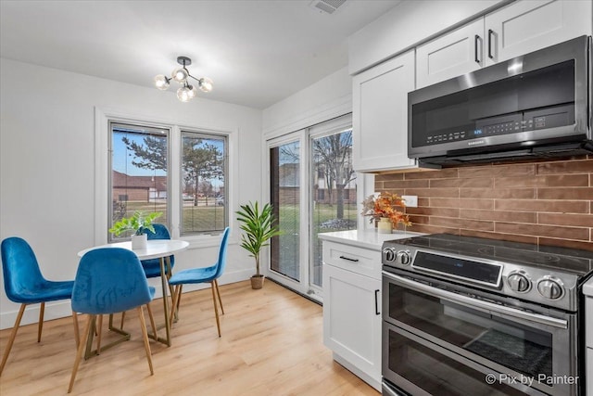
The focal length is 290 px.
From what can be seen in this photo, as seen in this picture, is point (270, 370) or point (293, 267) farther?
point (293, 267)

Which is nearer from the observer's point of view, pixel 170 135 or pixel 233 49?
pixel 233 49

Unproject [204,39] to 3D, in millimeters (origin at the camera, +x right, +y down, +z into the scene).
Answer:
(-768, -1321, 2391)

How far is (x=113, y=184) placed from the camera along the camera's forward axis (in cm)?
339

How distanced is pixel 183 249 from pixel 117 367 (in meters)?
0.96

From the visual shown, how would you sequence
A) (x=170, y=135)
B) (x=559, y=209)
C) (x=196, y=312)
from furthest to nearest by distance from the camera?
(x=170, y=135), (x=196, y=312), (x=559, y=209)

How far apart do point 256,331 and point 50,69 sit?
11.0 feet

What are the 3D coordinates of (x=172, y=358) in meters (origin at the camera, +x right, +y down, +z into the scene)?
(-0.96, 1.24, 2.21)

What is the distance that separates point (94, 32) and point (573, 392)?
3522 millimetres

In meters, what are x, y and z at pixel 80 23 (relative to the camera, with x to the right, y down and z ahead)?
(-1.64, -1.32, 2.17)

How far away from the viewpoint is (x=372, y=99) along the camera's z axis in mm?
2139

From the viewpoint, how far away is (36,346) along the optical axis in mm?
2418

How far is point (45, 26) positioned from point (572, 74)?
335cm

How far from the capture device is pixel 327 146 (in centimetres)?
333

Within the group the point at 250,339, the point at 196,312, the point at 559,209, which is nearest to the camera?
the point at 559,209

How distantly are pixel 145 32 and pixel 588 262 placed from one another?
10.1 feet

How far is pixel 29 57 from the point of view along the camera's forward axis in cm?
273

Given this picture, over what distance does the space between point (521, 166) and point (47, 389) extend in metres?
3.26

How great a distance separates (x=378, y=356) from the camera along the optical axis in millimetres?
1754

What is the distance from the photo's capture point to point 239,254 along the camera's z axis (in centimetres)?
418

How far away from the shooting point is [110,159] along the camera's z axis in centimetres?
336

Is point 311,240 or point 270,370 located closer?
point 270,370

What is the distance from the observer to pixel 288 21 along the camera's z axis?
2164mm
